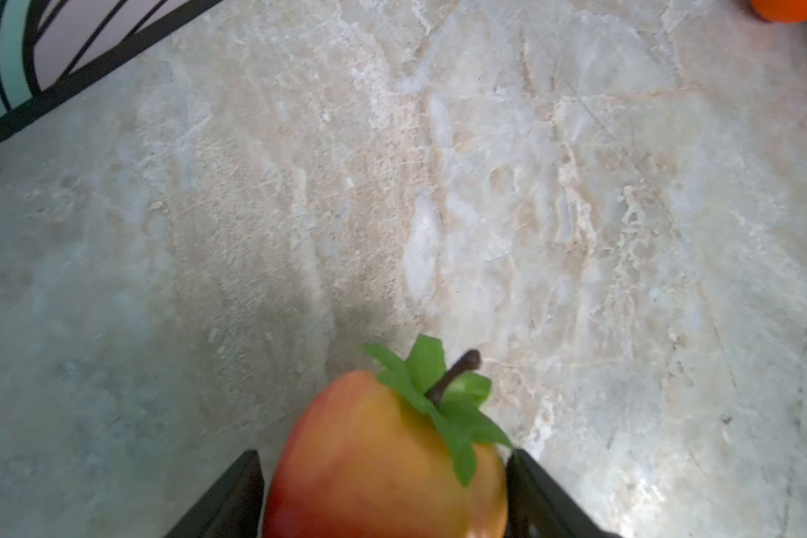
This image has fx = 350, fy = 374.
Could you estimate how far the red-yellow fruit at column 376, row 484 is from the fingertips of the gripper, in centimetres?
2.5 centimetres.

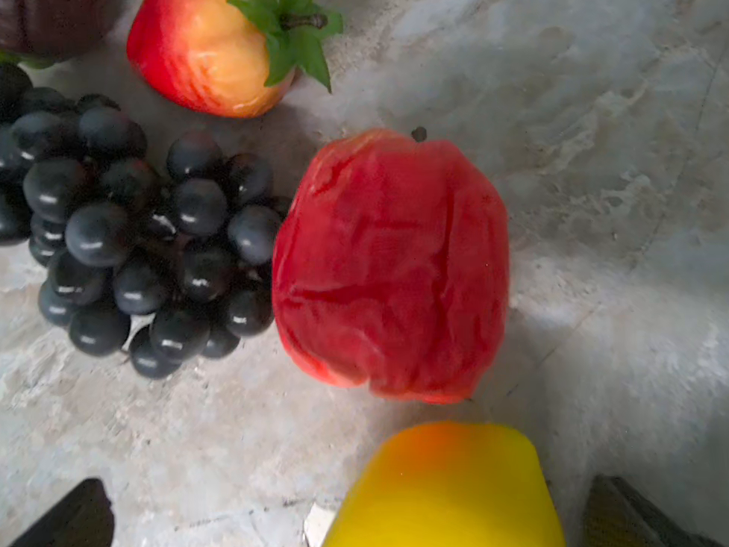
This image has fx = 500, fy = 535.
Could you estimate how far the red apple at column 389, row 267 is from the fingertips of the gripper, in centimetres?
4.9 centimetres.

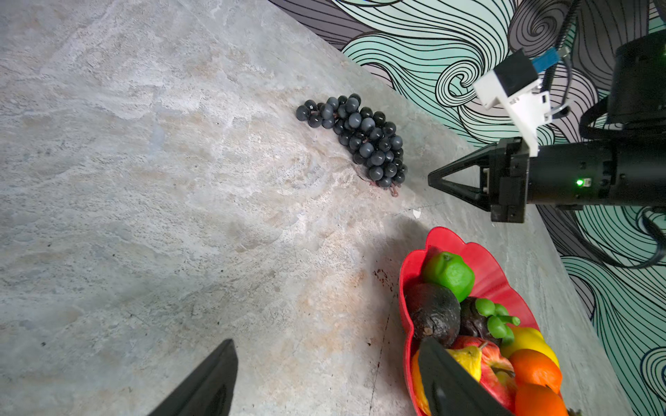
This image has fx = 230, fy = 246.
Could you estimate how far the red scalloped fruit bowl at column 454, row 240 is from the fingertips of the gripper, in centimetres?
26.7 centimetres.

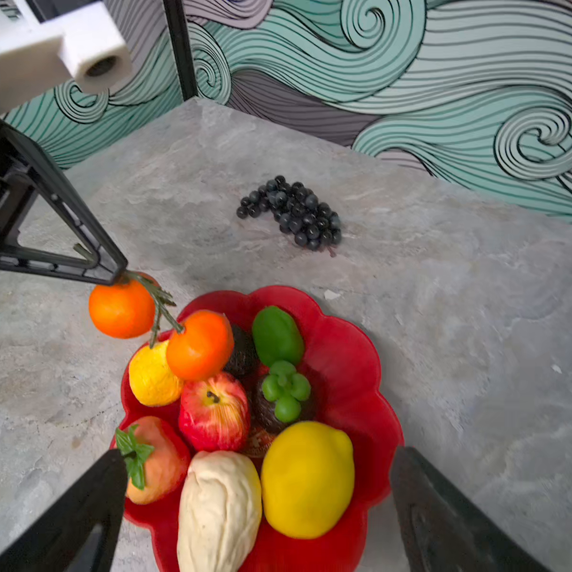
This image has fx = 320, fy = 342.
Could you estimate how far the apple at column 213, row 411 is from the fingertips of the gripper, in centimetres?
18.2 centimetres.

